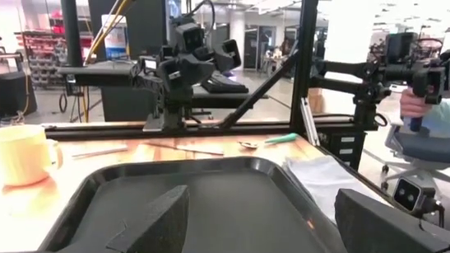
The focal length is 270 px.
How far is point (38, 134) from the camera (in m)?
0.458
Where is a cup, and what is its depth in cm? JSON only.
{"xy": [17, 145], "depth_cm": 43.2}
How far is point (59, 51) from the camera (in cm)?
444.1
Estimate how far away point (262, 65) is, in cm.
482.4
